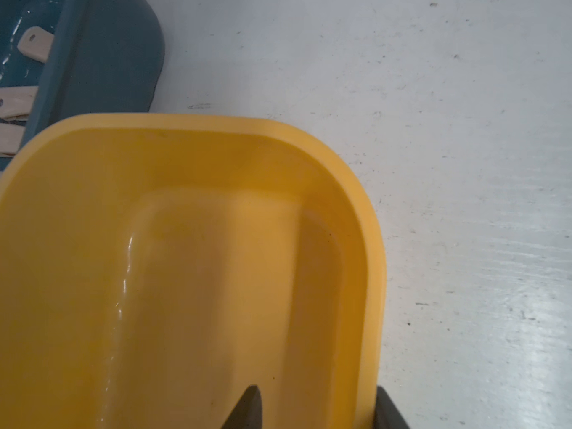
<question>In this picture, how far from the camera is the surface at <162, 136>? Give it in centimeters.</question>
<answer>Approximately 11.8 cm.</answer>
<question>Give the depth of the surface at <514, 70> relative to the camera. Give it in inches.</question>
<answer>Depth: 5.6 in.</answer>
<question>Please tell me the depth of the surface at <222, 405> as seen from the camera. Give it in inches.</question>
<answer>About 5.6 in.</answer>
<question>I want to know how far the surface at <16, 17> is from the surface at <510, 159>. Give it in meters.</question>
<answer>I'd say 0.348 m.</answer>
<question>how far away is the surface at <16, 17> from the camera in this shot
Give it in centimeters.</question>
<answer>23.6 cm, roughly.</answer>
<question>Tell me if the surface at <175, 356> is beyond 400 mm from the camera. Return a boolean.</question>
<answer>False</answer>
